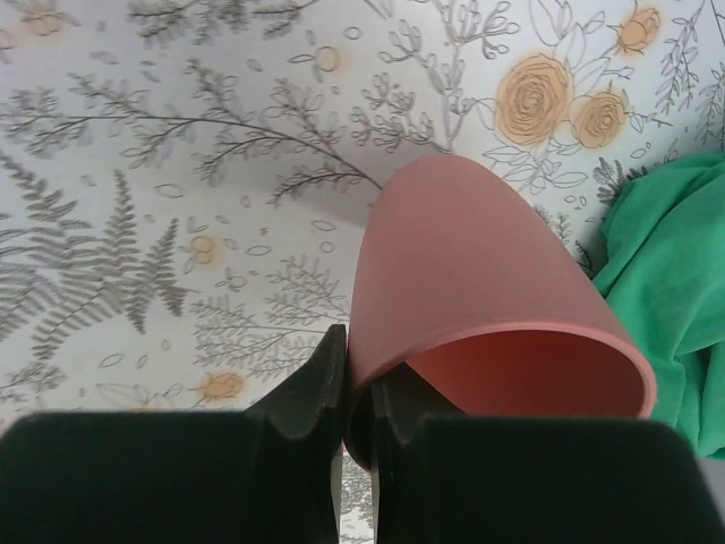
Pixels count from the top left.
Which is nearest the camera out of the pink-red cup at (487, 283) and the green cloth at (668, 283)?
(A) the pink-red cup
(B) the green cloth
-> A
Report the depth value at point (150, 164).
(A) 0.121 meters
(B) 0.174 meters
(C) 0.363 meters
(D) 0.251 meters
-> B
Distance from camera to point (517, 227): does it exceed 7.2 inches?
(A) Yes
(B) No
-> B
